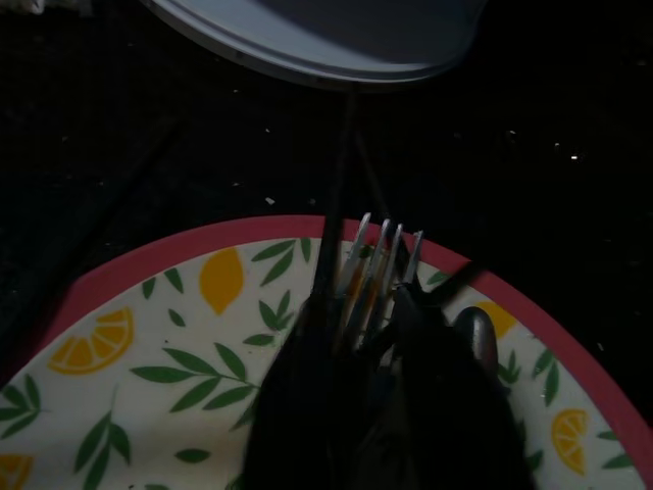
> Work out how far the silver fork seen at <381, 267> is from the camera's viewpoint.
The estimated depth of the silver fork seen at <381, 267> from the camera is 5.2 in.
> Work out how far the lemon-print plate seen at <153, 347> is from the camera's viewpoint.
The estimated depth of the lemon-print plate seen at <153, 347> from the camera is 4.5 in.
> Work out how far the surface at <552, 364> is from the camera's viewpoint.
The estimated depth of the surface at <552, 364> from the camera is 5.5 in.
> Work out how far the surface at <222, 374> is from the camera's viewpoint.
The estimated depth of the surface at <222, 374> from the camera is 4.6 in.
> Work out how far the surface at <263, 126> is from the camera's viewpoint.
The estimated depth of the surface at <263, 126> from the camera is 7.4 in.
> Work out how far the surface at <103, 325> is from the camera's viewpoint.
The estimated depth of the surface at <103, 325> from the camera is 4.5 in.
